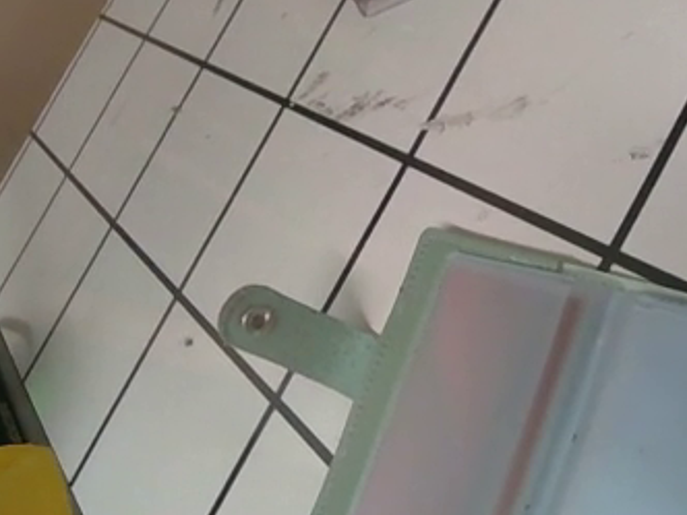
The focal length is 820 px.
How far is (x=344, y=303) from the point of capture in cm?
29.7

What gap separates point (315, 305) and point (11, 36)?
1.532 feet

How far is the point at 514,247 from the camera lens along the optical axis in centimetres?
24.7

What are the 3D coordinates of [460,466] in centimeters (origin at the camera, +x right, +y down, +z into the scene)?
(3.2, 5.6, 22.5)

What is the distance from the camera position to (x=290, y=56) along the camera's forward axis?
38.9 centimetres

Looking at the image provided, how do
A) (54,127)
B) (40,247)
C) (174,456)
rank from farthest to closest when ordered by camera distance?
(54,127) → (40,247) → (174,456)

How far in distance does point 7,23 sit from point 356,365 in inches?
20.06

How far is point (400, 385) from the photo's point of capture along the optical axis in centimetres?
25.2

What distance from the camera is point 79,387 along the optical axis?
0.421 metres

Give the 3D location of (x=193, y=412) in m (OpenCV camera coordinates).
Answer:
(-0.059, 0.061, 0.343)

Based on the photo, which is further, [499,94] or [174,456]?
[174,456]

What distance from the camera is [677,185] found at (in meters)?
0.211

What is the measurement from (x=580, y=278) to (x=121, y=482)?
0.230 metres

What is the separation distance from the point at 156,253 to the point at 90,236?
0.082m

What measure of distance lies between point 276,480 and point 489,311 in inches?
4.09

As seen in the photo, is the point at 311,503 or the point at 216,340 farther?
the point at 216,340

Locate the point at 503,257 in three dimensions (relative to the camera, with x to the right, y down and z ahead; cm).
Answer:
(4.9, 0.0, 24.6)

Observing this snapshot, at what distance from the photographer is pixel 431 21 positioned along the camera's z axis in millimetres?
318

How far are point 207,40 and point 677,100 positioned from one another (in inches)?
12.03

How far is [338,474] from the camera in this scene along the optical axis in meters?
0.260

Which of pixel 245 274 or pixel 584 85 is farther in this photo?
pixel 245 274

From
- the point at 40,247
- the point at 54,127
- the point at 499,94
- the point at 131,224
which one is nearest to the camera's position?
the point at 499,94

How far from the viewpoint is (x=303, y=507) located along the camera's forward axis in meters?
0.277
